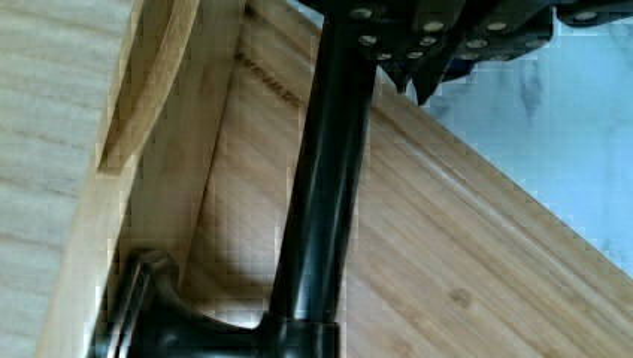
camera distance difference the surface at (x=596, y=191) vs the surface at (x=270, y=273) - 1.5 inches
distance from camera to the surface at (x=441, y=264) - 8.8 inches
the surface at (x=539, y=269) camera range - 9.0 inches
